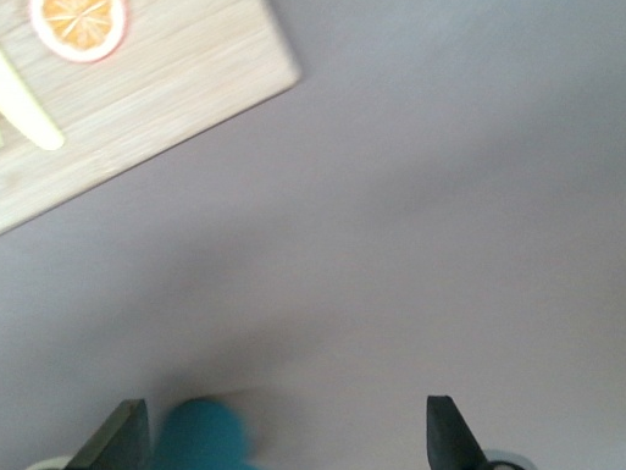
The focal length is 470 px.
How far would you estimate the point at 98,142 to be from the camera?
1.066ft

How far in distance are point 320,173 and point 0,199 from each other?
0.227 metres

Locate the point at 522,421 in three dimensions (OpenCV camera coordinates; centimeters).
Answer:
(18.5, 16.5, 41.3)

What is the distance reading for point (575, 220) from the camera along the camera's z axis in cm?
37.4

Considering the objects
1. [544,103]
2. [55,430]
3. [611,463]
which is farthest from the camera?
[611,463]

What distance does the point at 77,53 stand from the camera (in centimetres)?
30.8

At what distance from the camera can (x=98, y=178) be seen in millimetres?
335

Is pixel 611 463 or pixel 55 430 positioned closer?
pixel 55 430

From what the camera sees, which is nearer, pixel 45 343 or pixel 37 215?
pixel 37 215

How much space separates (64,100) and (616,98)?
0.401 meters

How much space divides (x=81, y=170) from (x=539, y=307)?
0.371 meters

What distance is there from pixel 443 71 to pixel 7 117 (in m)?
0.304

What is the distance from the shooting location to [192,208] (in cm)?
35.4

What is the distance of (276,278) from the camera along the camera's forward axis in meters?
0.371

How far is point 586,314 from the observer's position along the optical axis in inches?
15.47

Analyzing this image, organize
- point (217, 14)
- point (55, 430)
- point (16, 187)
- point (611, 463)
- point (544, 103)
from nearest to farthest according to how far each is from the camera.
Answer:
point (217, 14), point (16, 187), point (544, 103), point (55, 430), point (611, 463)

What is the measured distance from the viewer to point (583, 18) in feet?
1.113

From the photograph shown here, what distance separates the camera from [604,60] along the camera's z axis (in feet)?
1.138

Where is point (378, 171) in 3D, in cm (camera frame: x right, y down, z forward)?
(5.0, -4.8, 35.7)

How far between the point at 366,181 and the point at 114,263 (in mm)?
201

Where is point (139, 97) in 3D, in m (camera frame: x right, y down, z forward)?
(-0.117, -0.093, 0.318)

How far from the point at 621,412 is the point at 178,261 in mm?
407

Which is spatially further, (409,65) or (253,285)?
(253,285)
